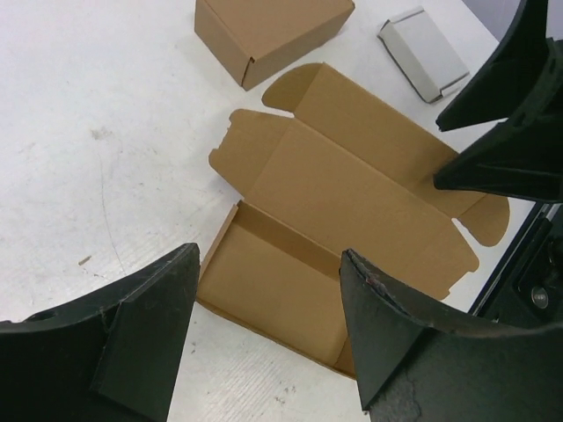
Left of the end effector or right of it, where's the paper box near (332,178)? right
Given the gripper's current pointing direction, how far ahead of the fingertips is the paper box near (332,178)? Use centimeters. 13.8 centimeters
